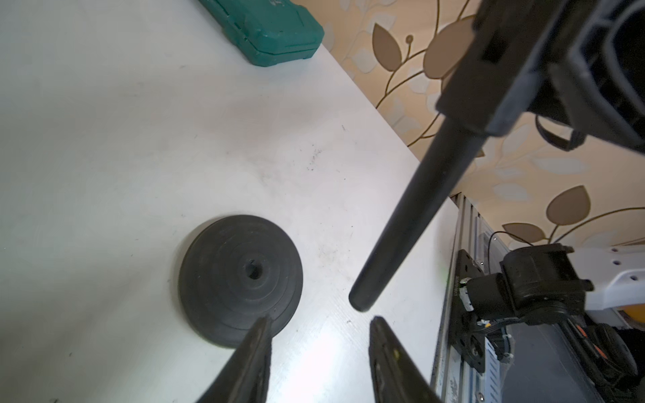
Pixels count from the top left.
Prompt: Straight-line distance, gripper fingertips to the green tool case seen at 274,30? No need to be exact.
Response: 15 inches

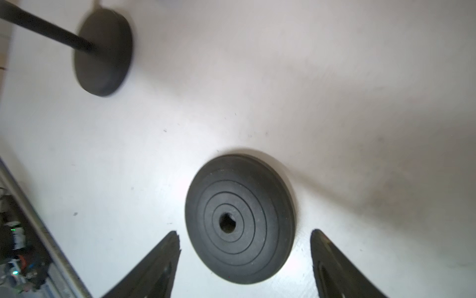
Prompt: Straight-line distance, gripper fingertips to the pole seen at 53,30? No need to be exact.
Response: 12 inches

